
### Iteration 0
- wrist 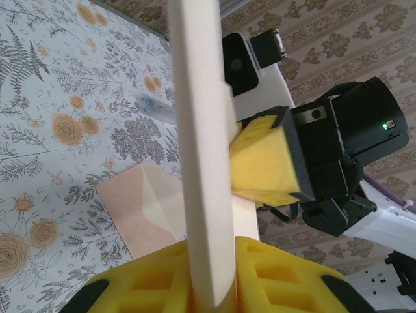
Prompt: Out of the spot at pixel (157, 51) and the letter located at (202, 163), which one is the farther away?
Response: The spot at pixel (157, 51).

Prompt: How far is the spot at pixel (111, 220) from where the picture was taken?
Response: 362 mm.

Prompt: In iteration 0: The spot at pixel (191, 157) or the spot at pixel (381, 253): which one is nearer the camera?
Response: The spot at pixel (191, 157).

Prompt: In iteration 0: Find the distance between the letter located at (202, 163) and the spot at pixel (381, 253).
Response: 866 mm.


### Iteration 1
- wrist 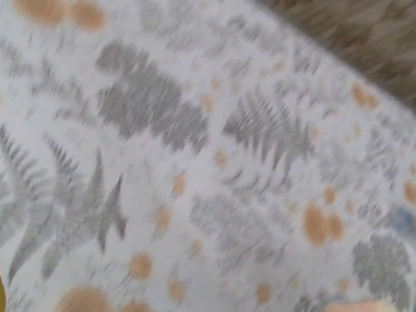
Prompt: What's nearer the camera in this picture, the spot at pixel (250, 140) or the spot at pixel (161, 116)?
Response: The spot at pixel (161, 116).

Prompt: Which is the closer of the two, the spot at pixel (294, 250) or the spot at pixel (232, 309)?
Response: The spot at pixel (232, 309).


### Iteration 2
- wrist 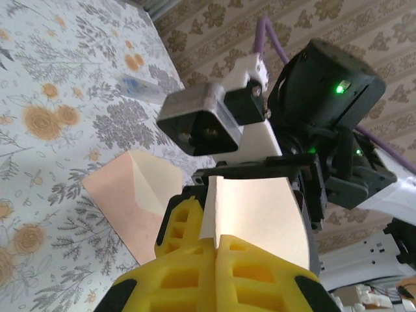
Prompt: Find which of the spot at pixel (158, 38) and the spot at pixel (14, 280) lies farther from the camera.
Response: The spot at pixel (158, 38).

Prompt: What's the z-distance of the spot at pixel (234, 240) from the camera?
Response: 86 mm.

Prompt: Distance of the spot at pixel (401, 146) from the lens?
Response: 671 mm.


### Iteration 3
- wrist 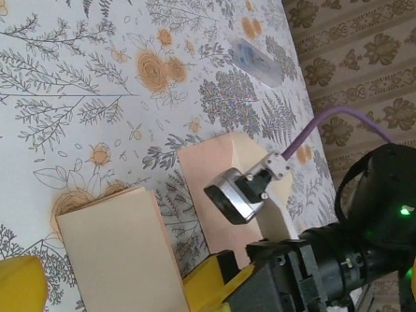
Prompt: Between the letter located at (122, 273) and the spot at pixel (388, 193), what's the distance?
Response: 190 mm.

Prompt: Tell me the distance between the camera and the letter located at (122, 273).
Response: 255 mm.

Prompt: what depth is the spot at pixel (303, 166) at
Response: 651 mm.


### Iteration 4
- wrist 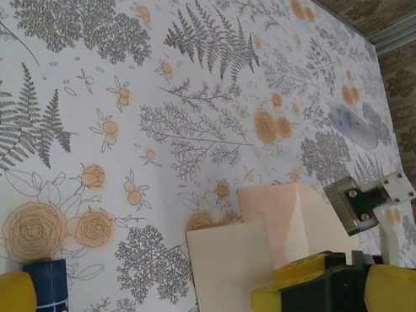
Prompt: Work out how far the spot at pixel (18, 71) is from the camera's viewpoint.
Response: 228 mm.

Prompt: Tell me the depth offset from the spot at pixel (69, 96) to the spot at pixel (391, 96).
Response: 580 mm.

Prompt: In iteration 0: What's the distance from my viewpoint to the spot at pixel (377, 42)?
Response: 657 mm.

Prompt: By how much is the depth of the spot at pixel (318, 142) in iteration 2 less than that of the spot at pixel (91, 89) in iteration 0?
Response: 192 mm.

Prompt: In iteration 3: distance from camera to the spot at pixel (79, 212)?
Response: 251 mm.

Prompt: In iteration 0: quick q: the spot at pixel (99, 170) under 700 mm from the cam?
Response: Yes.

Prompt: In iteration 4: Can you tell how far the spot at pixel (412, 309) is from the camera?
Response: 75 mm.

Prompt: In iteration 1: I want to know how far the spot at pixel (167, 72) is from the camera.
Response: 404 mm.

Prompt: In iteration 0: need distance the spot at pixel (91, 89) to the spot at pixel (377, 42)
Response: 705 mm.

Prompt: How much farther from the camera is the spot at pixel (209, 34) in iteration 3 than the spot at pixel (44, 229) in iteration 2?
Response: 217 mm.

